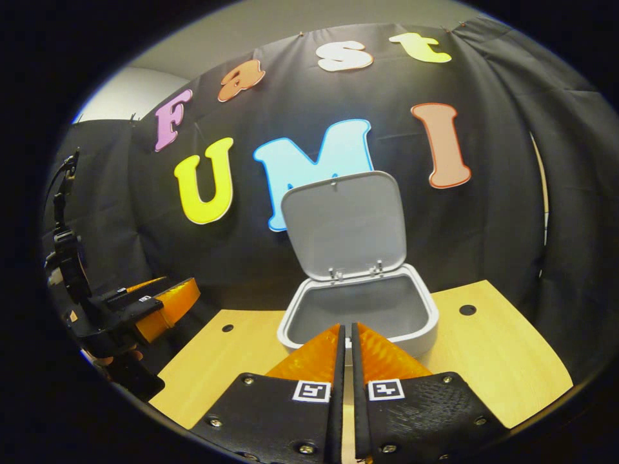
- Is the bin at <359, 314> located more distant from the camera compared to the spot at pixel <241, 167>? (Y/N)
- N.
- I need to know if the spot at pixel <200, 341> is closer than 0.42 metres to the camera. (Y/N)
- N.
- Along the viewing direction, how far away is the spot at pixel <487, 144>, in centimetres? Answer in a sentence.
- From the viewpoint of this photo, the spot at pixel <487, 144> is 39.1 centimetres away.
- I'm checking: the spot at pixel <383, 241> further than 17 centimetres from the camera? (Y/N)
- Y.
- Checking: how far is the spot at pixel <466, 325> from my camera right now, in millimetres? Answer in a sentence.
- In camera coordinates, the spot at pixel <466, 325> has a depth of 382 millimetres.
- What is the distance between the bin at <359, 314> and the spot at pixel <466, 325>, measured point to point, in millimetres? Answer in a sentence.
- The distance from the bin at <359, 314> to the spot at pixel <466, 325> is 327 millimetres.
